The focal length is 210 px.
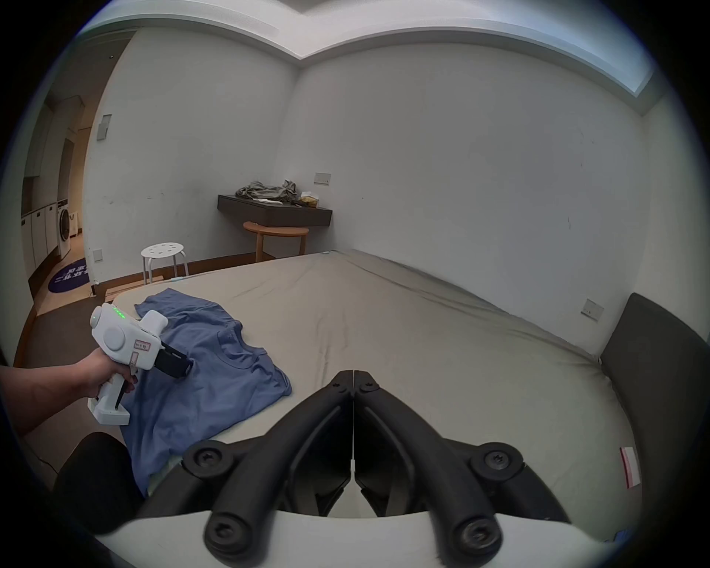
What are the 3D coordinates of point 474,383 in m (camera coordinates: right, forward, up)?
(0.337, 0.491, -0.280)

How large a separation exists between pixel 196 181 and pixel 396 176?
169.0 cm

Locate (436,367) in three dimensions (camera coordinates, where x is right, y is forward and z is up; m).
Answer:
(0.229, 0.537, -0.235)

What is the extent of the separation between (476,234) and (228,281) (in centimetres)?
128.8

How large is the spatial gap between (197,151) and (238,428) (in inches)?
80.70

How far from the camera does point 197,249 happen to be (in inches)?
64.25

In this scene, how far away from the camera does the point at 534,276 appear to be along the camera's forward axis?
0.924m

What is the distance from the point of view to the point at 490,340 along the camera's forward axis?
0.718 m

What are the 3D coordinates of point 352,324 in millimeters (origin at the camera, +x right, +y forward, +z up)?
(-8, 663, -127)

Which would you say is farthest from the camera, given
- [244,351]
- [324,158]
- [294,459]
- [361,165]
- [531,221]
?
[324,158]

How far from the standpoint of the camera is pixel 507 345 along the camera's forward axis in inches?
27.53

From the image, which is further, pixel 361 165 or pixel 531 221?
pixel 361 165

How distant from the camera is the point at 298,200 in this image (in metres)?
1.485

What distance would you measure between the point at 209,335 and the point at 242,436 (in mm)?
257

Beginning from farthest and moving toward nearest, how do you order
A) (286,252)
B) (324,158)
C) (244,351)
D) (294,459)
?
(286,252) → (324,158) → (244,351) → (294,459)

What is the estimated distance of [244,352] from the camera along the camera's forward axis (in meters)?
0.423

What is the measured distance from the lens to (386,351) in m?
0.567

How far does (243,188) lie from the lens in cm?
149.7

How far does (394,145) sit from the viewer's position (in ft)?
4.016

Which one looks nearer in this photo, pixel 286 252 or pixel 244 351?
pixel 244 351

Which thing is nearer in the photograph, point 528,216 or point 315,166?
point 528,216

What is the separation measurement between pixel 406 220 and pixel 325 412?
1.373 metres

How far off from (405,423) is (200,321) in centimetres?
58.6
